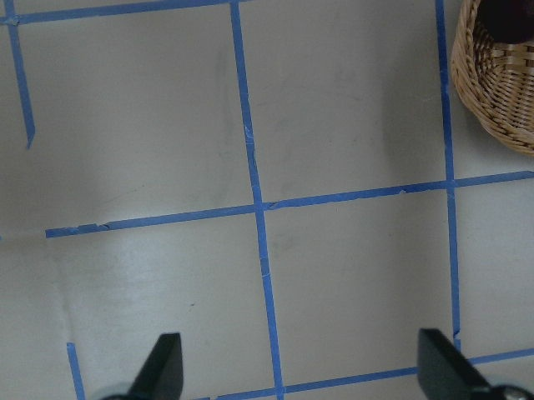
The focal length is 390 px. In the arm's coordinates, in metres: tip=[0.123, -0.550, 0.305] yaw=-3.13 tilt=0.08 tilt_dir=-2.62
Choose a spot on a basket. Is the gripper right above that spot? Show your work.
Basket: pixel (492, 72)
Spot straight below the gripper: (263, 233)
Error right in the image ≈ 0.267 m
Error up in the image ≈ 0.183 m
Image right, in the arm's axes = (cos(yaw), sin(yaw)) = (cos(-3.13), sin(-3.13)) = (-1.000, -0.012)
Image up, in the arm's axes = (-sin(yaw), cos(yaw)) = (0.012, -1.000)
Move = error right × image right + error up × image up = 0.267 × (-1.000, -0.012) + 0.183 × (0.012, -1.000) = (-0.265, -0.186) m
Goal = tip + move = (0.123, -0.550) + (-0.265, -0.186) = (-0.142, -0.736) m
Distance to move = √((-0.265)² + (-0.186)²) = 0.324 m
Lined up (within 0.02 m)? 0.324 ≥ 0.02, so no
